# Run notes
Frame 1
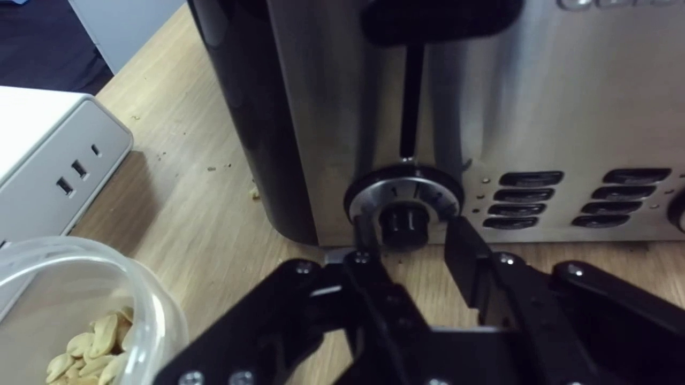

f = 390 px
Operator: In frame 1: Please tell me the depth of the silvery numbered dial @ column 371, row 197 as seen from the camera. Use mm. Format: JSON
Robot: {"value_mm": 154}
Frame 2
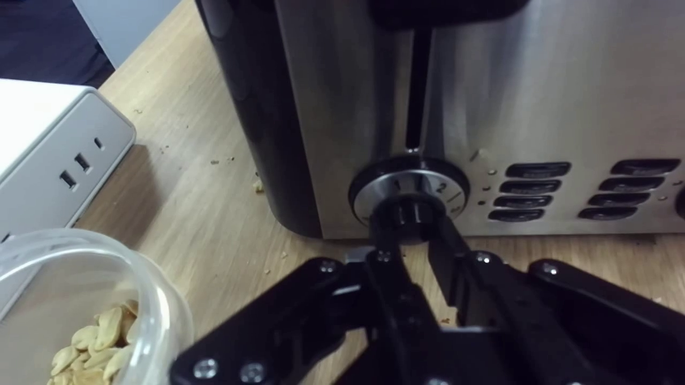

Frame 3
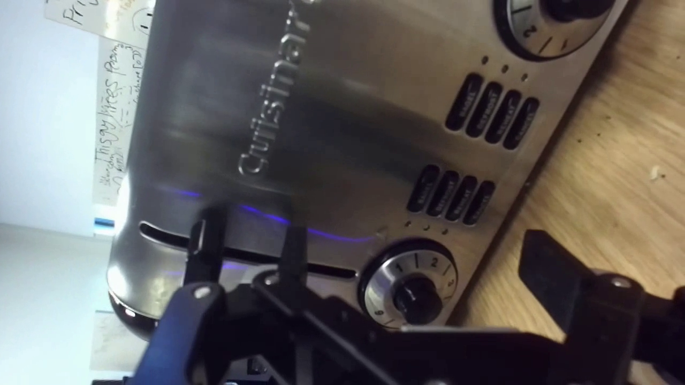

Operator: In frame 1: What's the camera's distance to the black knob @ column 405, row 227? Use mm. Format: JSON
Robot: {"value_mm": 154}
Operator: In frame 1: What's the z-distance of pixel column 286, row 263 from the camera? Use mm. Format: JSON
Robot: {"value_mm": 122}
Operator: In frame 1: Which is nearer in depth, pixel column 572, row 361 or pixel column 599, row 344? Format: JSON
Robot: {"value": "pixel column 572, row 361"}
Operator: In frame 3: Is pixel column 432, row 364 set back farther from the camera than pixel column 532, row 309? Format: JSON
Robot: {"value": false}
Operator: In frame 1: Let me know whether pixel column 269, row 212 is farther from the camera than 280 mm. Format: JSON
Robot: {"value": false}
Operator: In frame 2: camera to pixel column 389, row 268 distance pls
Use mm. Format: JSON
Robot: {"value_mm": 121}
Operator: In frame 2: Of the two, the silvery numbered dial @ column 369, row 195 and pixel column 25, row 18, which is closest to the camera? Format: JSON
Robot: {"value": "silvery numbered dial @ column 369, row 195"}
